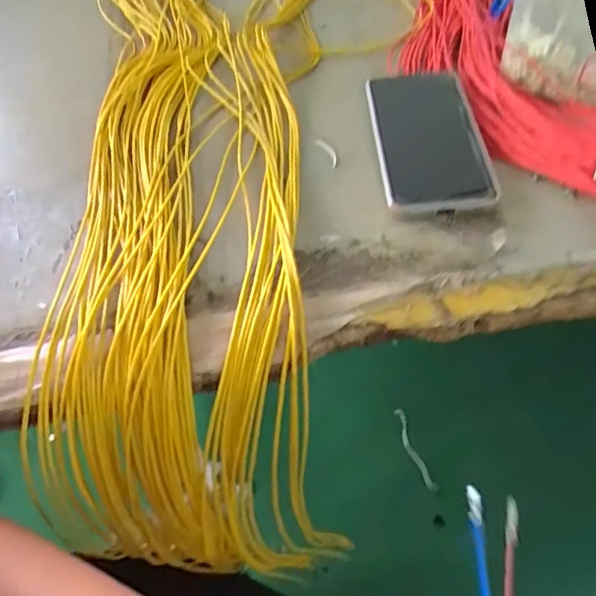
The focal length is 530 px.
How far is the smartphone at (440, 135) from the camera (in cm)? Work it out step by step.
Edge pixels: (418, 74), (444, 212)
Real size parallel to the image plane ≈ 10.5 cm
Size in the image = √((444 − 418)² + (212 − 74)²) = 140 px
Depth = focal length × real size / size in the image = 530 × 10.5 / 140 = 39.8 cm
